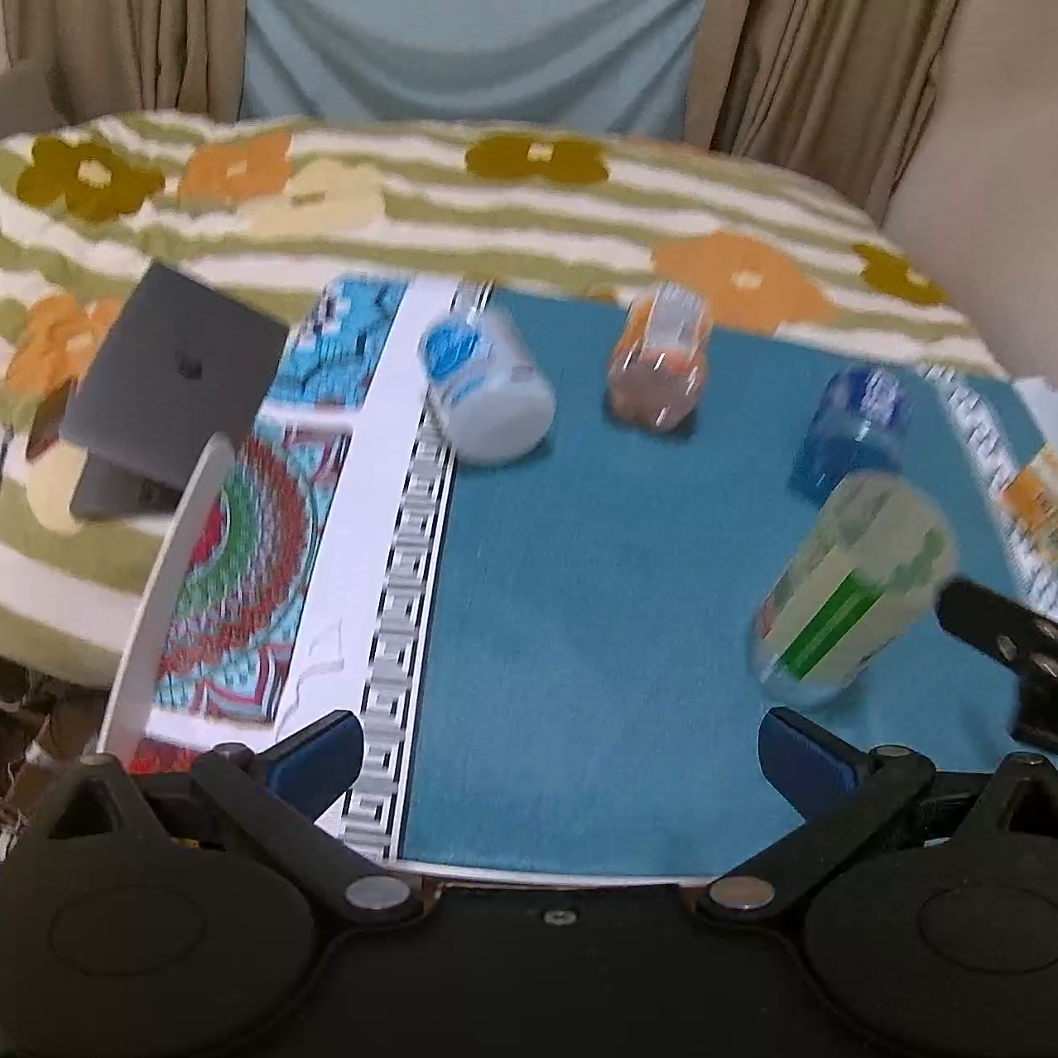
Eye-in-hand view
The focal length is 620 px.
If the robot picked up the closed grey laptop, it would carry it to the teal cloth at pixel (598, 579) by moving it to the right in the frame.
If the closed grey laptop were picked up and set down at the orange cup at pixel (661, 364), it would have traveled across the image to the right.
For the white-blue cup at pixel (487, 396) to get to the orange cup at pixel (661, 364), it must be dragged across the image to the right.
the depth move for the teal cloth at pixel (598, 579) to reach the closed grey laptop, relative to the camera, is farther
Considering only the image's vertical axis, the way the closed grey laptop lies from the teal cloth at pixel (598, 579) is up.
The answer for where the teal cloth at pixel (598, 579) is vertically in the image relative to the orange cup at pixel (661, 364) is down.
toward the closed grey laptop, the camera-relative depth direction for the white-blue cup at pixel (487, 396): farther
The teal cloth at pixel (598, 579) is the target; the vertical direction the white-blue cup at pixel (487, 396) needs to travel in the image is down.
